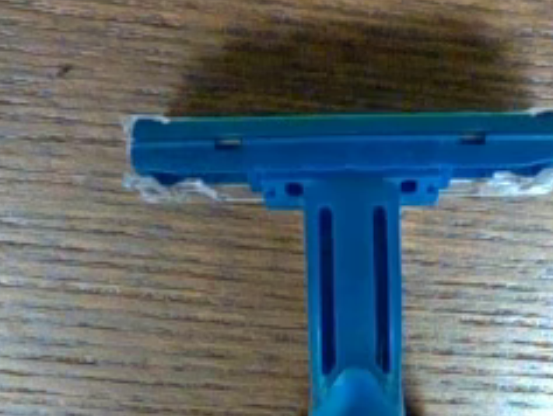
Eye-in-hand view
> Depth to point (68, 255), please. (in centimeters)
8.9 centimeters.
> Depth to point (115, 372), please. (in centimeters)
9.4 centimeters.
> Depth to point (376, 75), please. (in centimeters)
7.9 centimeters.
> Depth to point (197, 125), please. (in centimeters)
7.5 centimeters.
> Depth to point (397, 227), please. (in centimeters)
7.6 centimeters.
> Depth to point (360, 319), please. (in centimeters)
7.6 centimeters.
